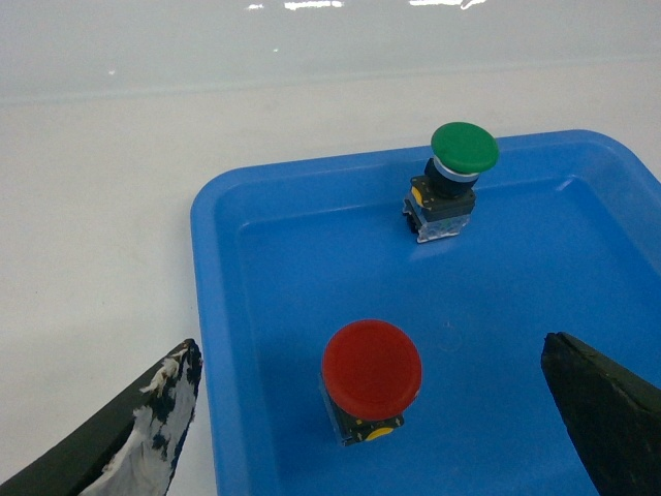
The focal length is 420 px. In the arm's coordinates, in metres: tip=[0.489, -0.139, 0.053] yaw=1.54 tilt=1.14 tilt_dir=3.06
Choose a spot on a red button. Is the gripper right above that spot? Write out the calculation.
Red button: at (372, 368)
Going straight down, the gripper lands at: (351, 415)
Error right in the picture ≈ 0.009 m
Error up in the picture ≈ 0.016 m
Picture right, in the arm's axes = (cos(yaw), sin(yaw)) = (cos(1.54), sin(1.54)) = (0.031, 1.000)
Picture up, in the arm's axes = (-sin(yaw), cos(yaw)) = (-1.000, 0.031)
Move = error right · picture right + error up · picture up = 0.009 · (0.031, 1.000) + 0.016 · (-1.000, 0.031) = (-0.016, 0.009) m
Goal = tip + move = (0.489, -0.139) + (-0.016, 0.009) = (0.473, -0.130) m
Distance to move = √((-0.016)² + 0.009²) = 0.018 m
Lined up (within 0.02 m)? 0.018 < 0.02, so yes
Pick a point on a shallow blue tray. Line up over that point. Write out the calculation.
Shallow blue tray: at (258, 310)
Going straight down, the gripper lands at: (351, 415)
Error right in the picture ≈ -0.044 m
Error up in the picture ≈ 0.078 m
Picture right, in the arm's axes = (cos(yaw), sin(yaw)) = (cos(1.54), sin(1.54)) = (0.031, 1.000)
Picture up, in the arm's axes = (-sin(yaw), cos(yaw)) = (-1.000, 0.031)
Move = error right · picture right + error up · picture up = -0.044 · (0.031, 1.000) + 0.078 · (-1.000, 0.031) = (-0.079, -0.042) m
Goal = tip + move = (0.489, -0.139) + (-0.079, -0.042) = (0.410, -0.181) m
Distance to move = √((-0.079)² + (-0.042)²) = 0.089 m
Lined up already (within 0.02 m)? 0.089 ≥ 0.02, so no
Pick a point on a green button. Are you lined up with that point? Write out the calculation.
Green button: at (462, 150)
Going straight down, the gripper lands at: (351, 415)
Error right in the picture ≈ 0.065 m
Error up in the picture ≈ 0.139 m
Picture right, in the arm's axes = (cos(yaw), sin(yaw)) = (cos(1.54), sin(1.54)) = (0.031, 1.000)
Picture up, in the arm's axes = (-sin(yaw), cos(yaw)) = (-1.000, 0.031)
Move = error right · picture right + error up · picture up = 0.065 · (0.031, 1.000) + 0.139 · (-1.000, 0.031) = (-0.137, 0.069) m
Goal = tip + move = (0.489, -0.139) + (-0.137, 0.069) = (0.352, -0.070) m
Distance to move = √((-0.137)² + 0.069²) = 0.153 m
Lined up (within 0.02 m)? 0.153 ≥ 0.02, so no
